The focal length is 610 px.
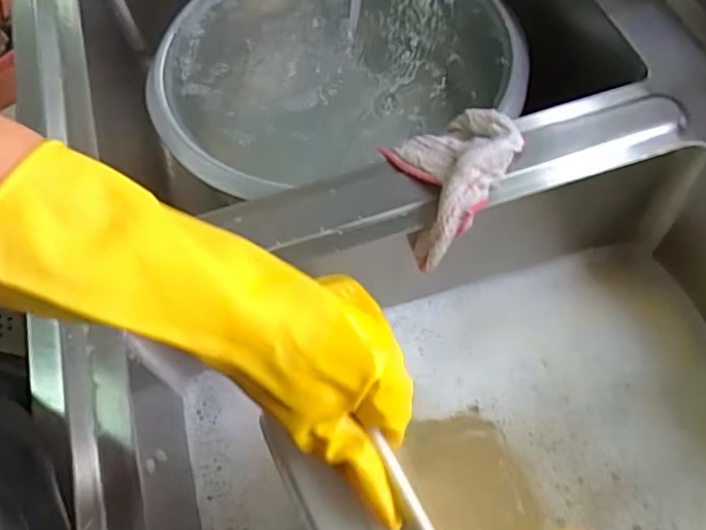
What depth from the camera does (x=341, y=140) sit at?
0.635 metres

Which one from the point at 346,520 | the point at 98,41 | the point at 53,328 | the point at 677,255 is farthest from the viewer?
the point at 98,41

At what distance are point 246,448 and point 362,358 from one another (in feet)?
1.038

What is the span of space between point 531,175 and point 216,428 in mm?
366

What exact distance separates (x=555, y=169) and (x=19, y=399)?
1.443 ft

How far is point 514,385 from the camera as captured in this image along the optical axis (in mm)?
585

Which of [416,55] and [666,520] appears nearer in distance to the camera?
[666,520]

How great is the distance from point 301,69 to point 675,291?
1.516 feet

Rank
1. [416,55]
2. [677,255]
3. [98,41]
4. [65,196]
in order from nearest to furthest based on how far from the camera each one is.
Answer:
[65,196] → [677,255] → [416,55] → [98,41]

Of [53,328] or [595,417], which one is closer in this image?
[53,328]

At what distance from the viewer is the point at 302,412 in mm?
296

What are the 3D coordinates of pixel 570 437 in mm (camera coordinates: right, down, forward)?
(199, 158, 558)

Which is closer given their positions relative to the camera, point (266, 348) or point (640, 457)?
point (266, 348)

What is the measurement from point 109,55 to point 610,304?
0.727 metres

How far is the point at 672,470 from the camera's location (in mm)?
541

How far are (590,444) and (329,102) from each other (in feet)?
1.430

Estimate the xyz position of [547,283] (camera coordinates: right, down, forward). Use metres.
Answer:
(0.200, 0.019, 0.625)

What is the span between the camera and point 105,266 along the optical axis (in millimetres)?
270

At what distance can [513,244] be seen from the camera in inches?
24.66

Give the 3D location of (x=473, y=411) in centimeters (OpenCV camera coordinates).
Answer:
(11.4, 13.9, 57.7)

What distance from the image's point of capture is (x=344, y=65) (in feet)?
2.283

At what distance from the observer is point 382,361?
303 mm

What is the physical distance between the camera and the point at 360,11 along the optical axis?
72.4cm
